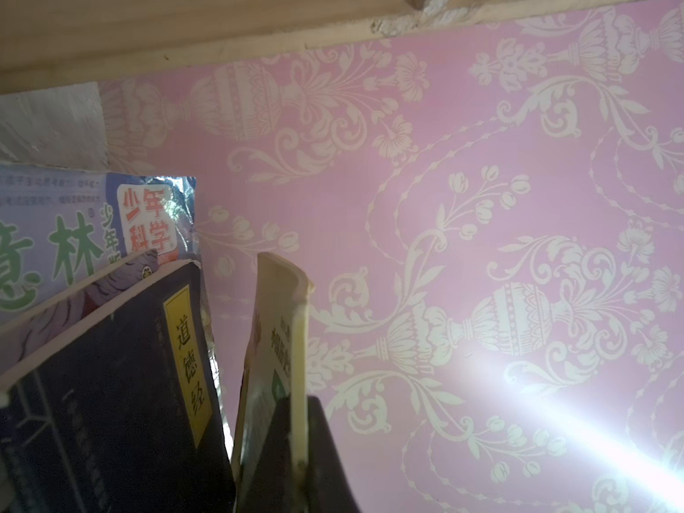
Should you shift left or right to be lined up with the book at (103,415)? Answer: Left.
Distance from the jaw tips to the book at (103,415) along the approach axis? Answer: 11mm.
